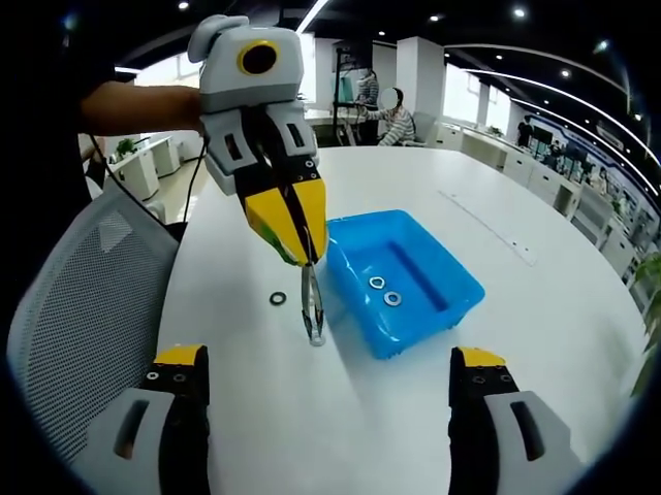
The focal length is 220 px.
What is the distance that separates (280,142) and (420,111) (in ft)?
7.935

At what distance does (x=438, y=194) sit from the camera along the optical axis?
46.8cm

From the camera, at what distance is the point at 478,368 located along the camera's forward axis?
0.236 feet

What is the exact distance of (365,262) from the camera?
0.281 meters

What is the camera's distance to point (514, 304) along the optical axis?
0.715 ft

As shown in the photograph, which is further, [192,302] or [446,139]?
[446,139]

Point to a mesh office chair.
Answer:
(73, 308)

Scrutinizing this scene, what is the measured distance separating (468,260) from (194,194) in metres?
2.709

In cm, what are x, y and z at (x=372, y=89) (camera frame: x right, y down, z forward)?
(39.9, -163.2, 170.9)

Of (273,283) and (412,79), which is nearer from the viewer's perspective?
(273,283)

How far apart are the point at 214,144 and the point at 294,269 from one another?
186 mm

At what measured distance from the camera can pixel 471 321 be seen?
20.8 cm

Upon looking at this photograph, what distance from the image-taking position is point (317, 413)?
14.3 centimetres

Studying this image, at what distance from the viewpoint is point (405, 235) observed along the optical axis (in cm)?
28.8

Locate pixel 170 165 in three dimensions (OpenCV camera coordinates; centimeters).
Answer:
(-287.6, -155.0, 287.8)

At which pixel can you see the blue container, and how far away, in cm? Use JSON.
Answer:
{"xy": [445, 269], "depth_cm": 22.3}

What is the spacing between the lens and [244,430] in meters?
0.123

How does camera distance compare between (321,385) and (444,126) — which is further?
(444,126)

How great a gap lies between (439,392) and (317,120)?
2.239 meters
